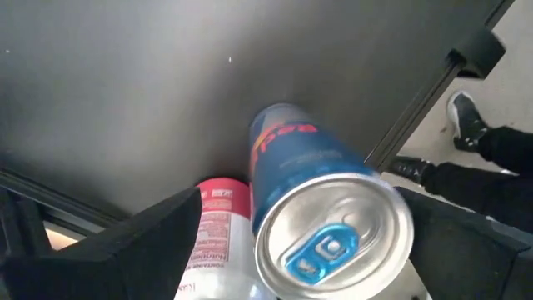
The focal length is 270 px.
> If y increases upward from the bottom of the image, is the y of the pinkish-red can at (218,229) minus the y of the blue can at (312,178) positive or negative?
Negative.
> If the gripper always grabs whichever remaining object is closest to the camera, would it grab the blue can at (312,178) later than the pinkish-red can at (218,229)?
No.
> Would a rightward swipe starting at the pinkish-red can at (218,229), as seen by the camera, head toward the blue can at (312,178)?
Yes.
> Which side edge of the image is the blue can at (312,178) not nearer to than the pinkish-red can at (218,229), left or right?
Left.
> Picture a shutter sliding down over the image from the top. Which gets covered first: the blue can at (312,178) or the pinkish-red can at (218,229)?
The blue can.
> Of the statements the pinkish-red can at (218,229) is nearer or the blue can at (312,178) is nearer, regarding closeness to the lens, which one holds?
The blue can is nearer.
